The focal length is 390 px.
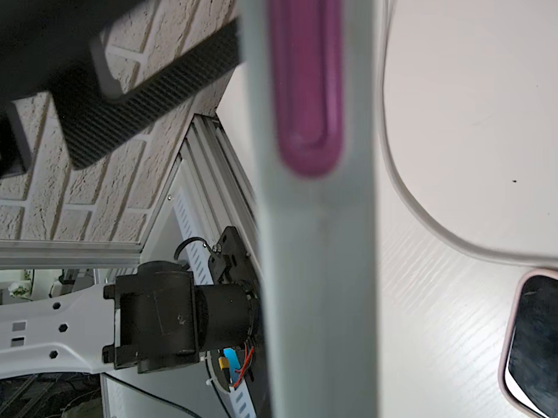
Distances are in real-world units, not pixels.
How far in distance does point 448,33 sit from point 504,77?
0.059 m

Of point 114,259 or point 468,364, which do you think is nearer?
point 468,364

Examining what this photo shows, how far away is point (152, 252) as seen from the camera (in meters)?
0.736

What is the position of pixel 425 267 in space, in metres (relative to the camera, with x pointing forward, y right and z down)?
(0.285, 0.109, 0.039)

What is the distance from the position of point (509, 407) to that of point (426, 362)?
0.058 metres

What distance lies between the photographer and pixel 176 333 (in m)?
0.379

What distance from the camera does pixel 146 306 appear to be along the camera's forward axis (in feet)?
1.218

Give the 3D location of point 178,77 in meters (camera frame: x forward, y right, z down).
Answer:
(0.108, -0.027, -0.034)

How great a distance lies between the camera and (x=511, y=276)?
23.6 cm

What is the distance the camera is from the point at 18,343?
12.70 inches

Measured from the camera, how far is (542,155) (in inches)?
8.79

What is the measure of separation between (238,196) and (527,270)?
0.349 meters

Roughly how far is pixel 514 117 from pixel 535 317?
0.115 metres

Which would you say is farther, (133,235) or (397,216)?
(133,235)

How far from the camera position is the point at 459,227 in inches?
10.40

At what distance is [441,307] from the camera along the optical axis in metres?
0.274

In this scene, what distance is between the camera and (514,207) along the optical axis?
0.773 feet

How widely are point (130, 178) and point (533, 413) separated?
0.625 metres

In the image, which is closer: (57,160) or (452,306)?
(452,306)

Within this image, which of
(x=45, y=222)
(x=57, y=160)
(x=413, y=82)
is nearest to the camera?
(x=413, y=82)

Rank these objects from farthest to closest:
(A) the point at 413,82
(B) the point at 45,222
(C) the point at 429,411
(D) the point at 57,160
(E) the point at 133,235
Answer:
(E) the point at 133,235
(B) the point at 45,222
(D) the point at 57,160
(A) the point at 413,82
(C) the point at 429,411

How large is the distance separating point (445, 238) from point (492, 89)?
10.1 cm

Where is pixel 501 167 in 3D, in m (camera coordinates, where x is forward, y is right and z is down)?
(0.243, 0.146, -0.026)
